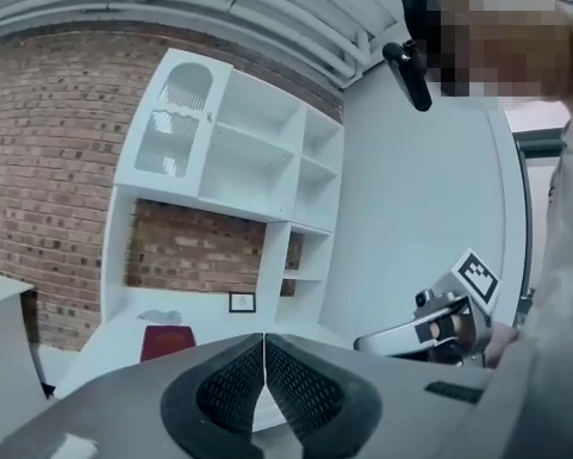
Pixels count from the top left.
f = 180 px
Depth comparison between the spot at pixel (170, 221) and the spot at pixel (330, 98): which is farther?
It would be the spot at pixel (330, 98).
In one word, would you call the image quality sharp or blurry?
Blurry
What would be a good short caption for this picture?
Gripper facing a white desk and shelves
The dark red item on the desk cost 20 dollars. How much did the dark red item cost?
20 dollars
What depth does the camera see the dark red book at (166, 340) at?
About 40.6 cm from the camera.
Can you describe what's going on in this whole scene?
A wide-angle view looks past dark gripper fingers toward a white desk and shelving unit set against a brick-patterned wall. A dark red, book-like item and a small black-framed square sit on the desk, while the shelves above look mostly empty. On the right, part of a person and a handheld device with a black-and-white marker are visible, and the person's face is pixelated.
